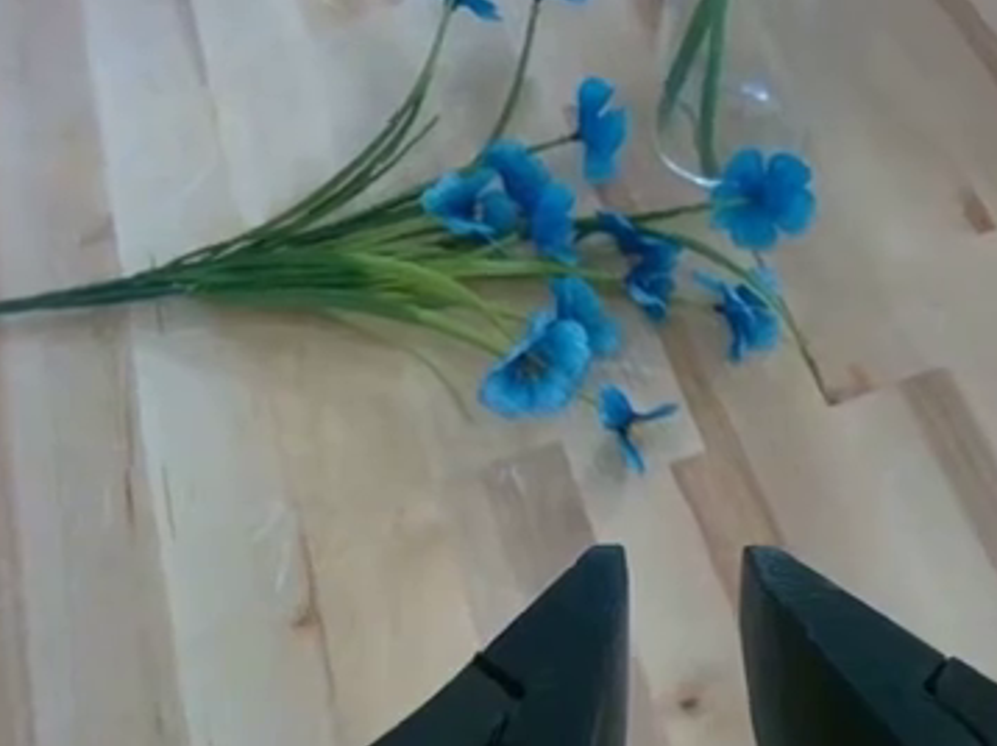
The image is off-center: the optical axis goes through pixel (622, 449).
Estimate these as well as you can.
Query: Taking the camera as the origin, where is the vase? Express it as x, y, z in inches along x forward, y right, z down.
Result: 14.5, 2.2, -6.5
Query: Output the position of the bloom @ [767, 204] relative to the camera: x, y, z in inches, axes x forward, y right, z down.
Result: 12.8, 2.1, -3.3
